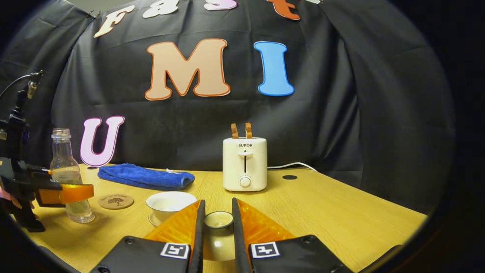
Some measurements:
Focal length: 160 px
In the real world, how wide is the white toaster, in inches? Just the number.

5.2

I need the actual distance from the blue towel located at x=126, y=174 to the white toaster located at x=245, y=155, not the on-screen one. Report lengths in inches. Just the number.

16.7

